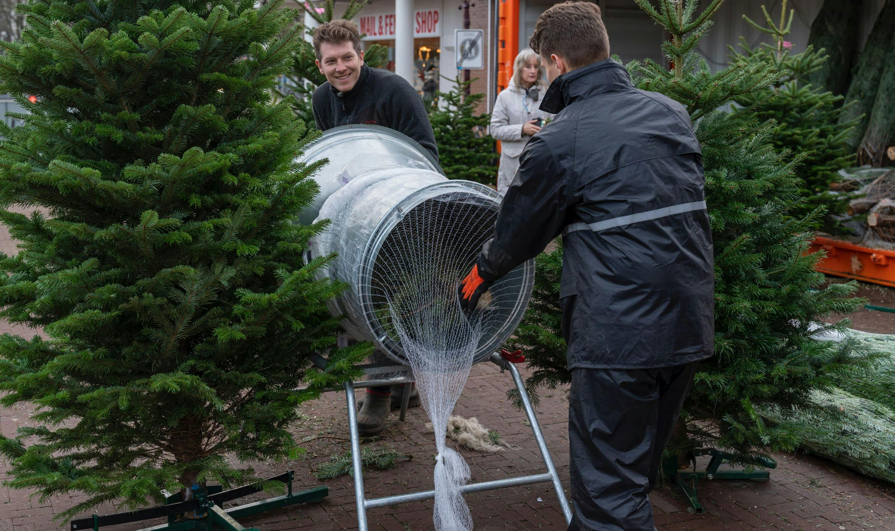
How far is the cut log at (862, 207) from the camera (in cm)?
874.2
